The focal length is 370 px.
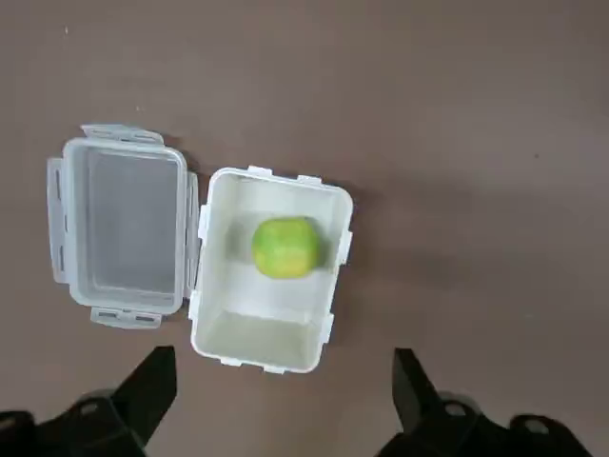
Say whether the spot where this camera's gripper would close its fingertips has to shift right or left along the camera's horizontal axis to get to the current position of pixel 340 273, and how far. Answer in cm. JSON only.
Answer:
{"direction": "right", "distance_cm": 5.5}

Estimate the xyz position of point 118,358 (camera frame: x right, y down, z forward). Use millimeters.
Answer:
(-277, 184, 541)

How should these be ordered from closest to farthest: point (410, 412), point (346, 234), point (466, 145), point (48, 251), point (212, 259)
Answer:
point (410, 412) → point (346, 234) → point (212, 259) → point (466, 145) → point (48, 251)

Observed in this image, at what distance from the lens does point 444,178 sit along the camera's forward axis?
473mm

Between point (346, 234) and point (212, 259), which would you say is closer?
point (346, 234)

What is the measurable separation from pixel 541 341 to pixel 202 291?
18.63 inches

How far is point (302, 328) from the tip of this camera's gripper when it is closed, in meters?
0.362

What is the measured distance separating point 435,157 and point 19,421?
46.6cm

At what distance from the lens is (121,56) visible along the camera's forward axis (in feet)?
1.469

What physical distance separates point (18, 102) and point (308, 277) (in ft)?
1.418

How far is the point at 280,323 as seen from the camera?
1.686ft

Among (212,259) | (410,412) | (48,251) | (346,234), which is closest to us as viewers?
(410,412)

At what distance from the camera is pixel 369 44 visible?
0.440 meters

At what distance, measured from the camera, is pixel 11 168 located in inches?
18.92

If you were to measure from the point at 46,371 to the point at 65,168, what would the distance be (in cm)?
31.3

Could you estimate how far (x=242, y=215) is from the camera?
48.7 cm

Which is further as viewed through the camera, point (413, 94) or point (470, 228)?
point (470, 228)

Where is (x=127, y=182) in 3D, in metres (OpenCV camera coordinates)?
(-0.234, -0.068, 0.483)

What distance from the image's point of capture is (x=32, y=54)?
0.449m

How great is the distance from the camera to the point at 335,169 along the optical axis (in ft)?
1.554

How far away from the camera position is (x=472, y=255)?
1.624ft

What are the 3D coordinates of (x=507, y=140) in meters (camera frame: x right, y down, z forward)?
(0.254, -0.118, 0.461)

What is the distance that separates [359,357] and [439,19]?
1.479 feet

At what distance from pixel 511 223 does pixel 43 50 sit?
63.0 cm

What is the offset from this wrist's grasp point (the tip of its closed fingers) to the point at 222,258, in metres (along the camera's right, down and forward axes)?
(-0.097, -0.020, 0.307)

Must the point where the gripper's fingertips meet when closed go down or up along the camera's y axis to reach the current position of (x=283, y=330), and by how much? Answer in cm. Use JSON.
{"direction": "down", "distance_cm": 8.0}

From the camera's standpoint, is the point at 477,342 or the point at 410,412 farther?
the point at 477,342
